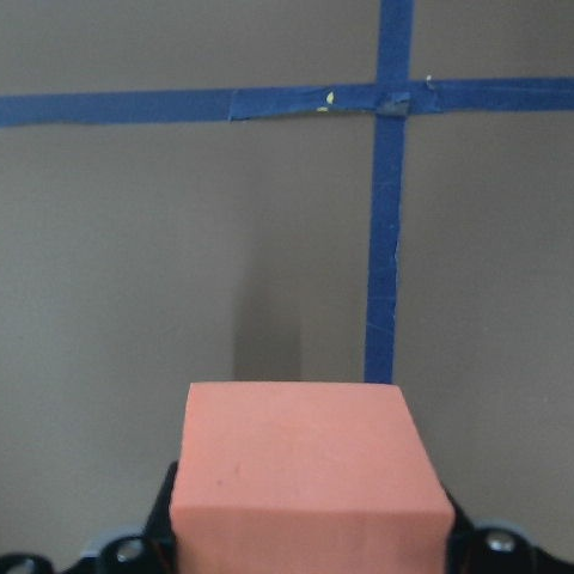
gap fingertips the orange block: 4.0 cm
